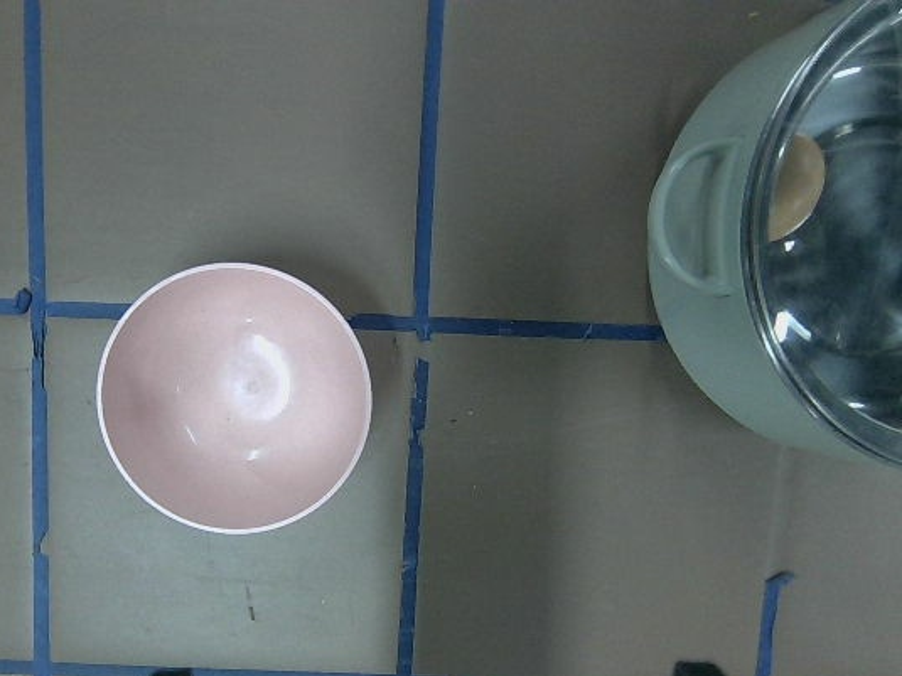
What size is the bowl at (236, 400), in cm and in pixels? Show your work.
Actual size ≈ 15.1 cm
Edge pixels: (173, 277), (295, 520)
Size in pixels = √((295 - 173)² + (520 - 277)²) = 272 px
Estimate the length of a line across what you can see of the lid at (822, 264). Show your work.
Actual size ≈ 16.3 cm
Edge pixels: (822, 46), (822, 417)
Size in pixels = 417 - 46 = 371 px
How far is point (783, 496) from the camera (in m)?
0.50
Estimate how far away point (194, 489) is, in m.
0.46
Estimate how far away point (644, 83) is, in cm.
46.8
